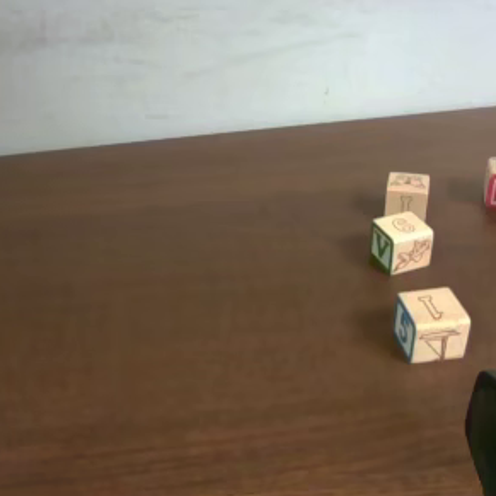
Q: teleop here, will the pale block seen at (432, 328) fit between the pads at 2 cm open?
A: No.
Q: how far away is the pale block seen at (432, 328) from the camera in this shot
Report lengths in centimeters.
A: 30.9 cm.
